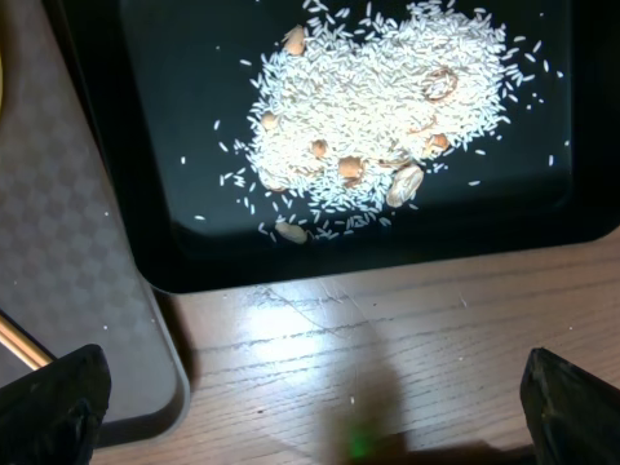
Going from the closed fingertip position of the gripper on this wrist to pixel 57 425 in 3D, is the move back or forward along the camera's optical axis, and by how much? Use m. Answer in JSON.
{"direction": "back", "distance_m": 0.017}

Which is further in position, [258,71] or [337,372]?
[337,372]

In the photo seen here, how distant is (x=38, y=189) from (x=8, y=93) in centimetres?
6.0

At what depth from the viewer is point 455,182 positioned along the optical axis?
0.253 m

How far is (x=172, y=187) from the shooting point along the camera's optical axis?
0.265m

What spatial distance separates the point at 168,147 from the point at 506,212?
212 mm

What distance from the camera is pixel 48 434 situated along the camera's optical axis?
7.5cm

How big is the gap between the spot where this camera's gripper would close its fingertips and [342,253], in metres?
0.168

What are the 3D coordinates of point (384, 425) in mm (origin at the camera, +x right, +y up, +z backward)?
(55, -142, -308)

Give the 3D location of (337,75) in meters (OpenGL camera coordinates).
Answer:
(0.016, 0.090, -0.239)

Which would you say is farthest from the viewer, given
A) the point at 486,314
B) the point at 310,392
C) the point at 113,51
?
the point at 310,392

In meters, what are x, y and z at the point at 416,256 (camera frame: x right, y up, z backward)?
(0.060, -0.013, -0.237)

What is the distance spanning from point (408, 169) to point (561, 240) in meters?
0.091

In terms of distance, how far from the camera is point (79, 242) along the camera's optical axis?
28.0 centimetres

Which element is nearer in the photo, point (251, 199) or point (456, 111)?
point (456, 111)

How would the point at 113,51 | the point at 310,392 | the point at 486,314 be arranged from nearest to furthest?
1. the point at 113,51
2. the point at 486,314
3. the point at 310,392

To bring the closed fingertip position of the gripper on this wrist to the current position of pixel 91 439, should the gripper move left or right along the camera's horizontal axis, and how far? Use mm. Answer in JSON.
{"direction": "left", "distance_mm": 47}

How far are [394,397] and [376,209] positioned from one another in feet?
0.458

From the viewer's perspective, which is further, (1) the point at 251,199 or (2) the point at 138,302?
(2) the point at 138,302

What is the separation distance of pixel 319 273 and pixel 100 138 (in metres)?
0.140

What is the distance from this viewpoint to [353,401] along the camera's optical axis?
304 millimetres

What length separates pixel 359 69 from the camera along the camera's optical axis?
9.32 inches

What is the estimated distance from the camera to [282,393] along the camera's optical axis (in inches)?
12.03

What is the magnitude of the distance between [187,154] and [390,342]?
18.3 cm

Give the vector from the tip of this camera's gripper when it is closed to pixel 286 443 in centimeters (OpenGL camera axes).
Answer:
(-1.8, -12.6, -22.3)

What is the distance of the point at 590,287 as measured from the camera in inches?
10.56

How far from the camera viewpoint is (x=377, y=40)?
0.763 feet
